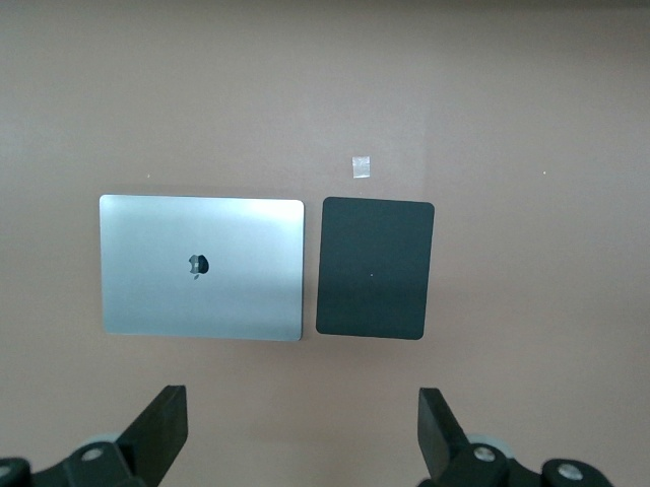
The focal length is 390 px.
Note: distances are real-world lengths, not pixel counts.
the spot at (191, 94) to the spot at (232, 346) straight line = 15 inches
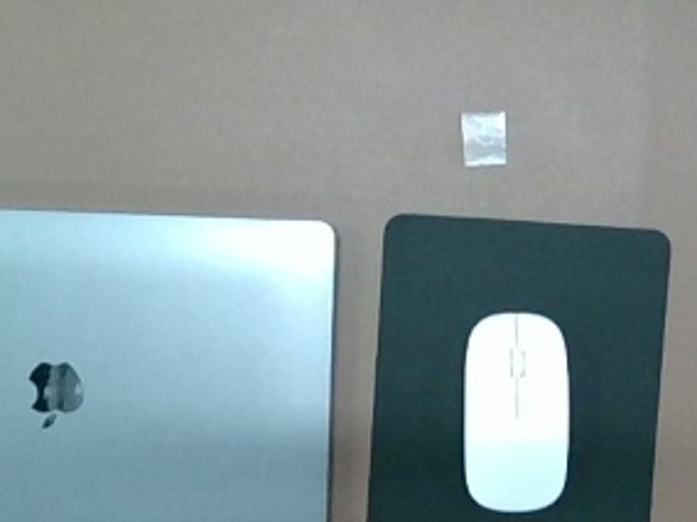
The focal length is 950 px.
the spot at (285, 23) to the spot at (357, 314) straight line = 7 inches
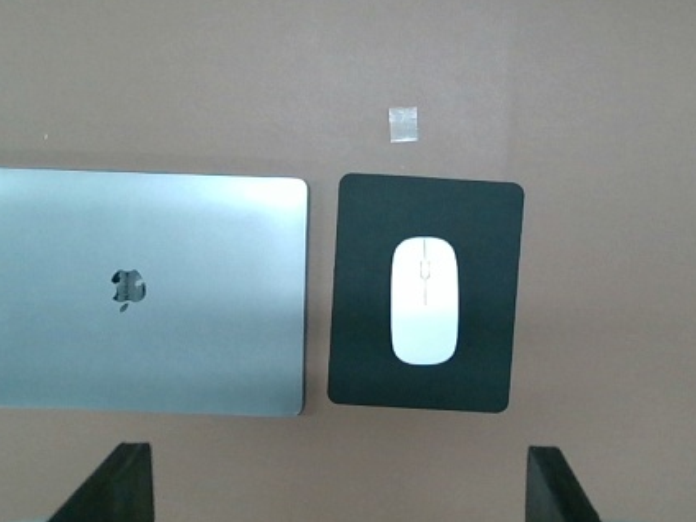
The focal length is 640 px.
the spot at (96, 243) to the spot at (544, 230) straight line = 15 inches
